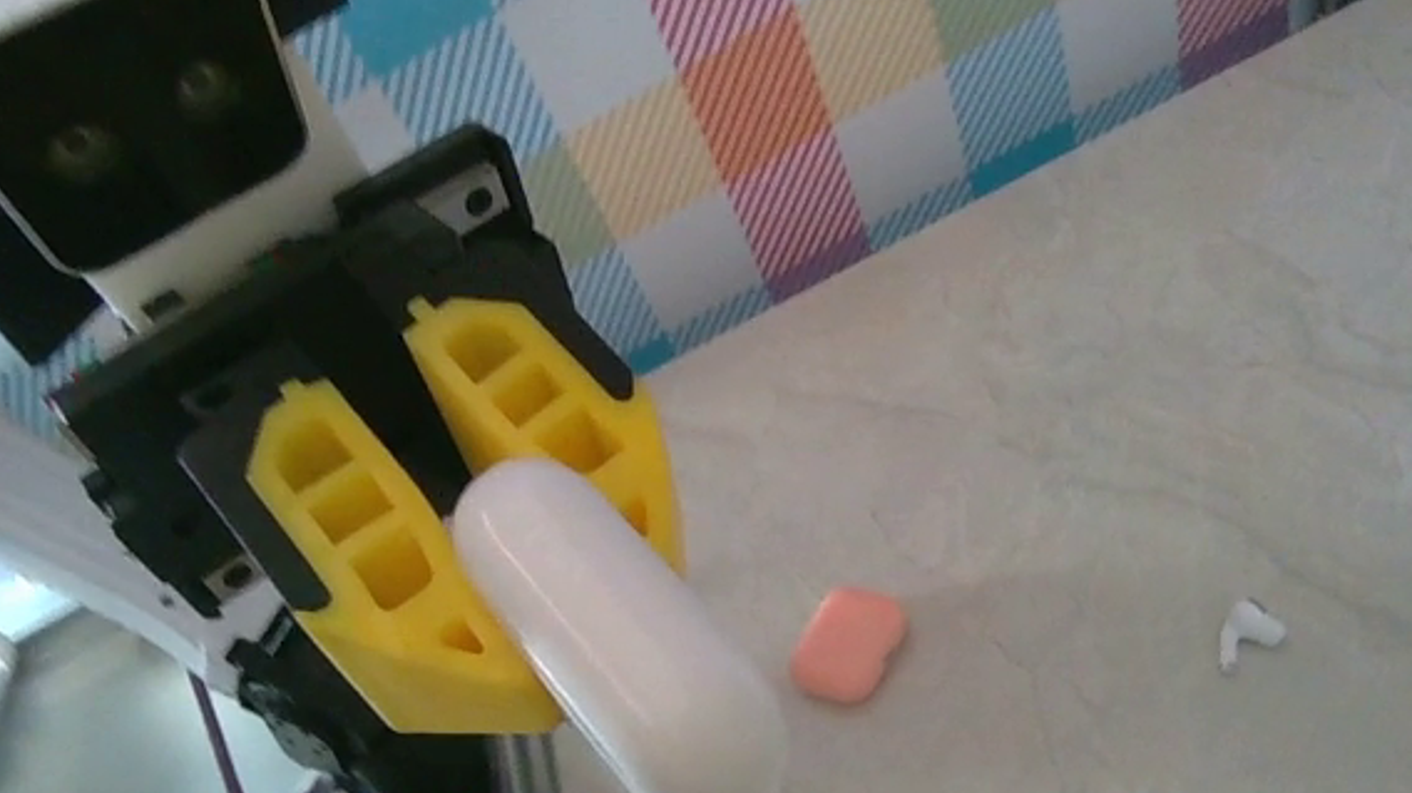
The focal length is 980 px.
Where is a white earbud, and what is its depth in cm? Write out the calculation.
Location: (1249, 625)
Endpoints: (1219, 646), (1271, 616)
Apparent size = √((1271 − 1219)² + (646 − 616)²) = 60 px
Real size ≈ 2.4 cm
Depth = focal length × real size / apparent size = 980 × 2.4 / 60 = 39.2 cm
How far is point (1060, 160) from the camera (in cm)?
68.3
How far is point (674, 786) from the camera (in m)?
0.117
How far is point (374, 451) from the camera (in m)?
0.151
